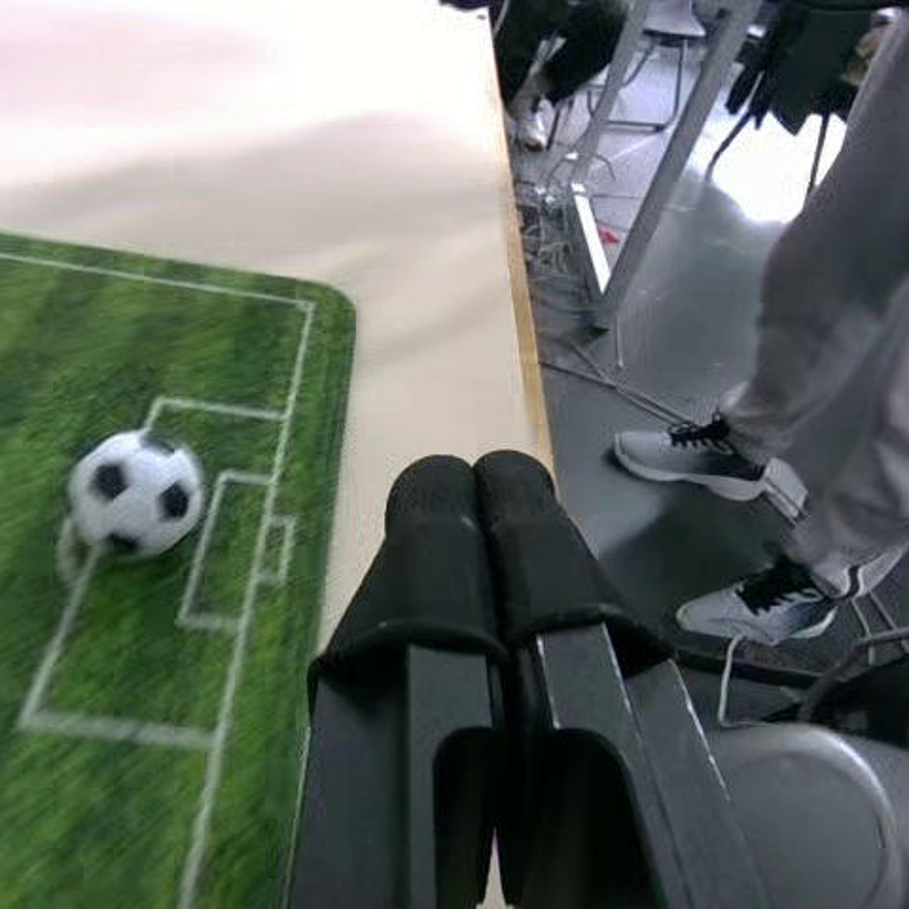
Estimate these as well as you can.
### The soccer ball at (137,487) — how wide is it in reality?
2.5 cm wide.

